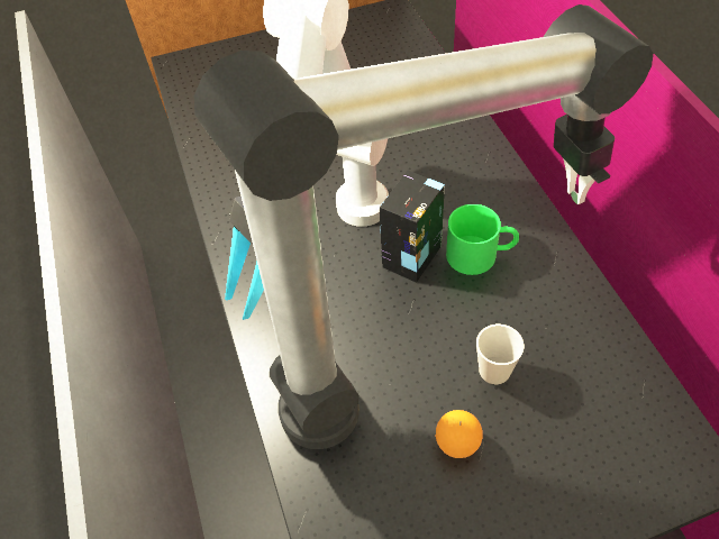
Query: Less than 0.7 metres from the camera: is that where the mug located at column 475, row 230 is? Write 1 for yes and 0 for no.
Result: 0
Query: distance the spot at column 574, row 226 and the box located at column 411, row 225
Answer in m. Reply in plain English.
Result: My estimate is 0.64 metres.
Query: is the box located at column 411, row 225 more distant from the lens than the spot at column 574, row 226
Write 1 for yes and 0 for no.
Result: 0
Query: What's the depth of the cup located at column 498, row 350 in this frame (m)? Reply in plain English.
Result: Estimated at 1.13 metres.
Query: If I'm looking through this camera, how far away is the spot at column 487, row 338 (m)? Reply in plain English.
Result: 1.10 metres.
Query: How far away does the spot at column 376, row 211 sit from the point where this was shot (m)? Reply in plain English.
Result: Estimated at 1.31 metres.
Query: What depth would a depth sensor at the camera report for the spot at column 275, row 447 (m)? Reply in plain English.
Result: It's 1.08 metres away.
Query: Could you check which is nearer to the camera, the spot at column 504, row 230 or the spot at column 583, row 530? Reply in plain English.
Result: Looks like the spot at column 583, row 530.
